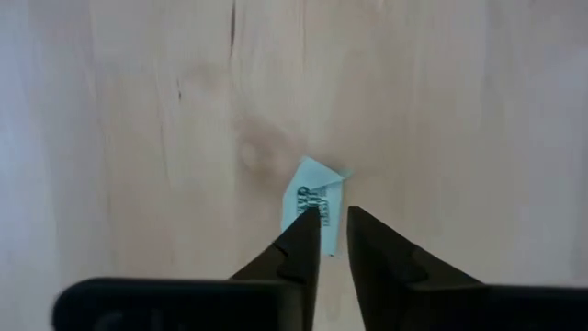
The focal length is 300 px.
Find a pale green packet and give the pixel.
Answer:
[316, 201]

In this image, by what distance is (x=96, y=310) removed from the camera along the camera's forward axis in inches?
1.46

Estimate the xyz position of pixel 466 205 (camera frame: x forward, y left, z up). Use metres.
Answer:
(0.171, -0.098, -0.021)

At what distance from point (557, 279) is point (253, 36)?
0.744ft

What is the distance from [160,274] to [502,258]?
8.56 inches

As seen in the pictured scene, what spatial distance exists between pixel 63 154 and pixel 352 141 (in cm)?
19.9

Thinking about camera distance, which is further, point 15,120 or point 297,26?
point 15,120

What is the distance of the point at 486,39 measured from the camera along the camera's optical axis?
0.161 metres

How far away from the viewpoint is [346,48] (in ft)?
0.565

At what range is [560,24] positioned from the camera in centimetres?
15.6

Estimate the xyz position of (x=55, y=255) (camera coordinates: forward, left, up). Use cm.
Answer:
(21.6, 17.7, -6.3)

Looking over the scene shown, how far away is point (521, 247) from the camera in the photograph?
16.9 centimetres

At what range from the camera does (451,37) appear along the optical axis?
0.537 feet

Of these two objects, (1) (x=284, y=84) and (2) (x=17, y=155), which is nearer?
(1) (x=284, y=84)

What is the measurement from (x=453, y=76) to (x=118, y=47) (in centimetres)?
20.8

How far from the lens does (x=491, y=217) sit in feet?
0.558

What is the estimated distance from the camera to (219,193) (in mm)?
193

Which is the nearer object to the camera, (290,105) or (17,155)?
(290,105)
